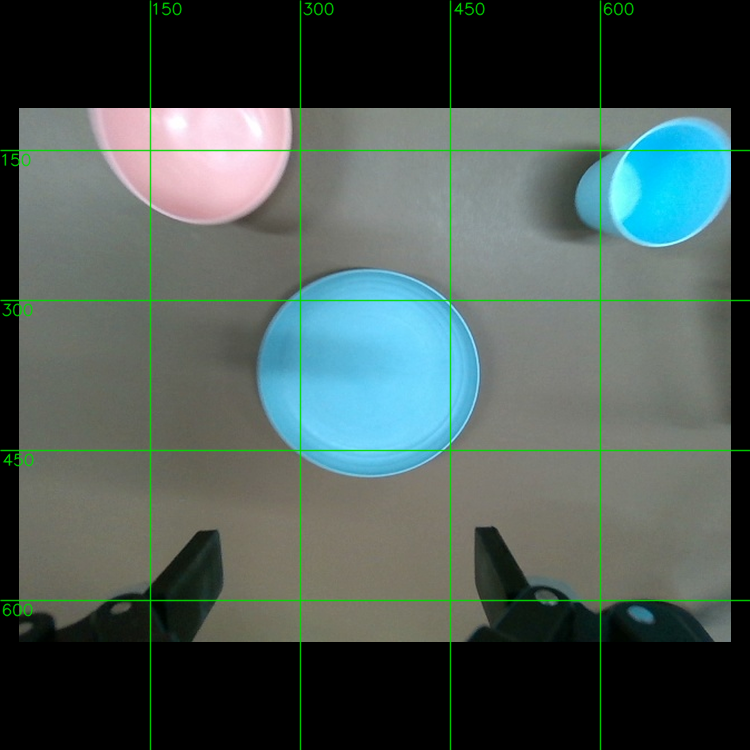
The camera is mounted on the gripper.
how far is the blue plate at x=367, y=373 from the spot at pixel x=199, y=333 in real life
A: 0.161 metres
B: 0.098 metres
A

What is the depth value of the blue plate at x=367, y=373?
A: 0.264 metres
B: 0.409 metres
B

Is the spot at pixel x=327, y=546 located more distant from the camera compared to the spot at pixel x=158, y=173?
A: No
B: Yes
B

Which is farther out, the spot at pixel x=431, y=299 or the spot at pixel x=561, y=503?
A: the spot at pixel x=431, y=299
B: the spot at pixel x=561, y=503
B

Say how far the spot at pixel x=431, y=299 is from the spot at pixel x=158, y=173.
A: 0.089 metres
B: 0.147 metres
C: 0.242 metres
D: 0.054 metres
C

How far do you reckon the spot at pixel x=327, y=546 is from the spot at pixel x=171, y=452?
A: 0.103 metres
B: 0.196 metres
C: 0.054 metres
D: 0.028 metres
B

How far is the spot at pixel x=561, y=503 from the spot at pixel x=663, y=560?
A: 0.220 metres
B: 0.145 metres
B

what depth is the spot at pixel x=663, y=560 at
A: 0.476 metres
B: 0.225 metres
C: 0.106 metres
A

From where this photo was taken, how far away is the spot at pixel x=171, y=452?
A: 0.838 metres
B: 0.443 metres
B

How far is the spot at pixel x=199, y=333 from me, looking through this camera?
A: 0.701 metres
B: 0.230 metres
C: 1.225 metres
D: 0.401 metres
D

